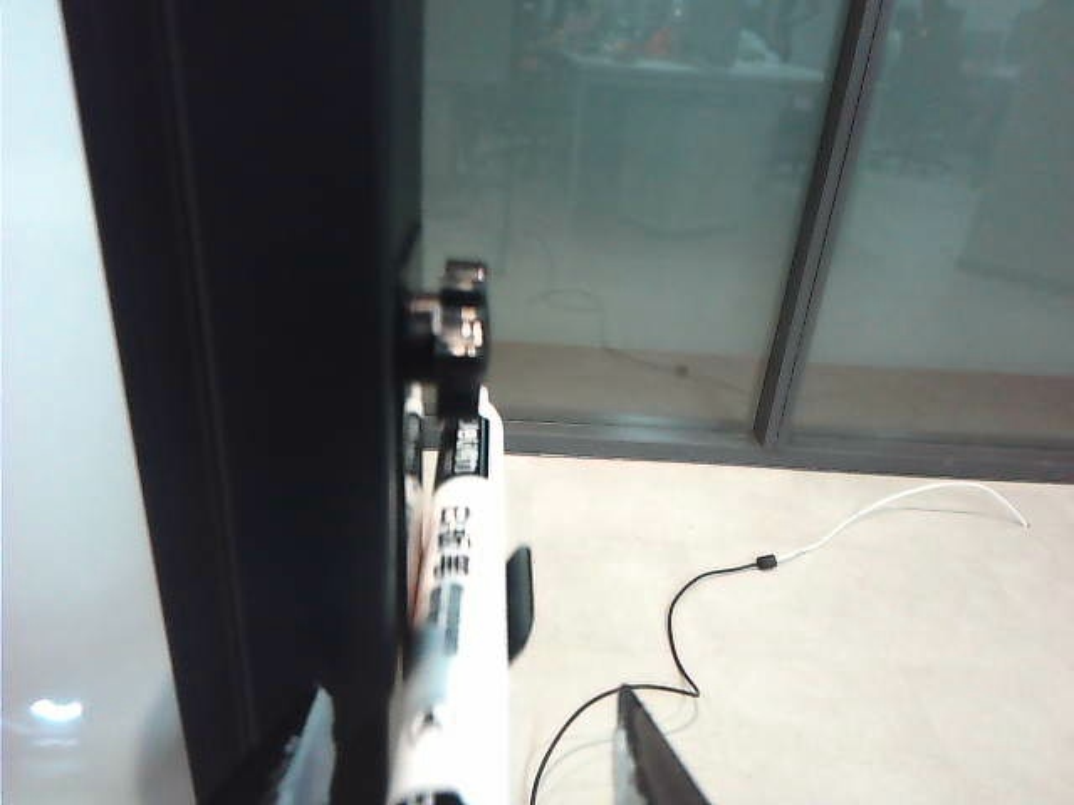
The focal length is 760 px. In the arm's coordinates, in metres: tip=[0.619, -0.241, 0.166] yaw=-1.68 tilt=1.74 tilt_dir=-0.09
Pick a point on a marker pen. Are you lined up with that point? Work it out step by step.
Marker pen: at (457, 587)
Going straight down, the gripper lands at: (473, 734)
Error right in the picture ≈ -0.006 m
Error up in the picture ≈ 0.027 m
Picture right, in the arm's axes = (cos(yaw), sin(yaw)) = (cos(-1.68), sin(-1.68)) = (-0.109, -0.994)
Picture up, in the arm's axes = (-sin(yaw), cos(yaw)) = (0.994, -0.109)
Move = error right · picture right + error up · picture up = -0.006 · (-0.109, -0.994) + 0.027 · (0.994, -0.109) = (0.027, 0.003) m
New position = tip + move = (0.619, -0.241) + (0.027, 0.003) = (0.646, -0.238) m
Distance to move = √(0.027² + 0.003²) = 0.027 m
Lined up (within 0.02 m)? 0.027 ≥ 0.02, so no
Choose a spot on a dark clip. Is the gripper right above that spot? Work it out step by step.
Dark clip: at (445, 327)
Going straight down, the gripper lands at: (473, 734)
Error right in the picture ≈ -0.008 m
Error up in the picture ≈ 0.018 m
Picture right, in the arm's axes = (cos(yaw), sin(yaw)) = (cos(-1.68), sin(-1.68)) = (-0.109, -0.994)
Picture up, in the arm's axes = (-sin(yaw), cos(yaw)) = (0.994, -0.109)
Move = error right · picture right + error up · picture up = -0.008 · (-0.109, -0.994) + 0.018 · (0.994, -0.109) = (0.019, 0.006) m
New position = tip + move = (0.619, -0.241) + (0.019, 0.006) = (0.638, -0.235) m
Distance to move = √(0.019² + 0.006²) = 0.01992 m
Lined up (within 0.02 m)? 0.01992 < 0.02, so yes
